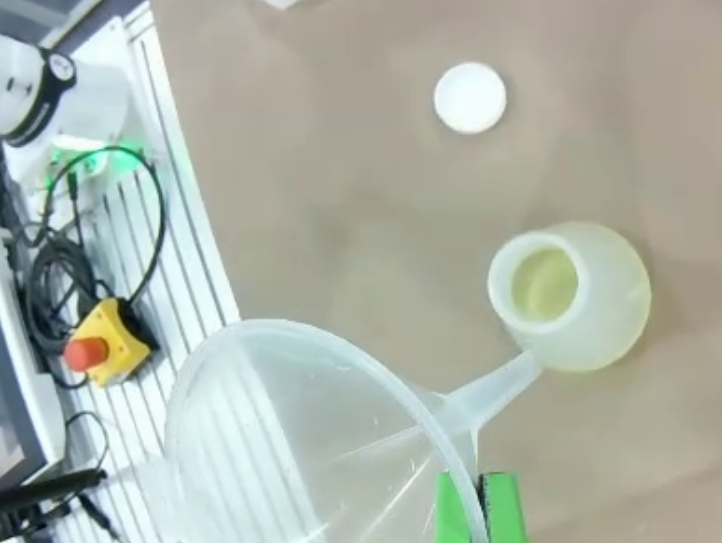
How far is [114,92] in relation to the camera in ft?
2.650

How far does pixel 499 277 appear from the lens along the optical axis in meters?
0.314

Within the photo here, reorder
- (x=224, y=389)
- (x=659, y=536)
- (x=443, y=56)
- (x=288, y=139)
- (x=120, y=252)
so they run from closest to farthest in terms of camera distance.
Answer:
(x=224, y=389), (x=659, y=536), (x=443, y=56), (x=288, y=139), (x=120, y=252)

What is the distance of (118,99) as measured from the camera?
0.814 metres

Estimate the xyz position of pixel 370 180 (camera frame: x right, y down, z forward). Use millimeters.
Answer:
(6, -72, 533)

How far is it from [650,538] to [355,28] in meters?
0.463

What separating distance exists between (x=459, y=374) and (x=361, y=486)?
32.6 cm

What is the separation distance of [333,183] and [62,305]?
0.501 m

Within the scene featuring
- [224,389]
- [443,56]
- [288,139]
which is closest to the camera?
[224,389]

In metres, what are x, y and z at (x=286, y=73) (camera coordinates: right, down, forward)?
(-0.068, -0.173, 0.576)

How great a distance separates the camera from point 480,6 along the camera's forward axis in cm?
50.6

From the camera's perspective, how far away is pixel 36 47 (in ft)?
2.339

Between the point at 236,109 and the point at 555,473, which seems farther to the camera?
the point at 236,109

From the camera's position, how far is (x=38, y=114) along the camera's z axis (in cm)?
72.1

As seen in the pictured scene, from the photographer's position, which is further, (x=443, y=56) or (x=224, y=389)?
(x=443, y=56)

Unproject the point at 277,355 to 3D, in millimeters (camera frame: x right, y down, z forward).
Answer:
(-20, 20, 162)

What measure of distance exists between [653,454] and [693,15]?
1.060ft

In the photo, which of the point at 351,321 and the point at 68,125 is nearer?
the point at 351,321

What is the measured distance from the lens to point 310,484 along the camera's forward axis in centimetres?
17.0

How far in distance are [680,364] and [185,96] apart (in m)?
0.491

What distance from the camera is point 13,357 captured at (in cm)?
82.7

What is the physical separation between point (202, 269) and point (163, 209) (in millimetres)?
98

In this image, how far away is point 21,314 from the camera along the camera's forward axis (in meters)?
0.862
